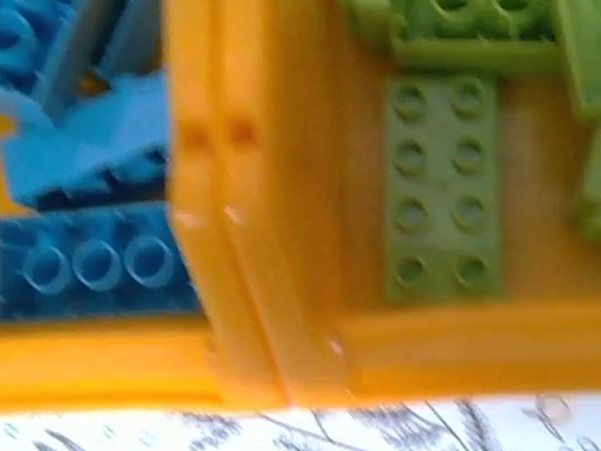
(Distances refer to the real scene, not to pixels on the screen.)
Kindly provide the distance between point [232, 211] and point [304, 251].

25 millimeters

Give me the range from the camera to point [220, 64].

134 millimeters

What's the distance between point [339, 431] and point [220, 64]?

111 millimeters

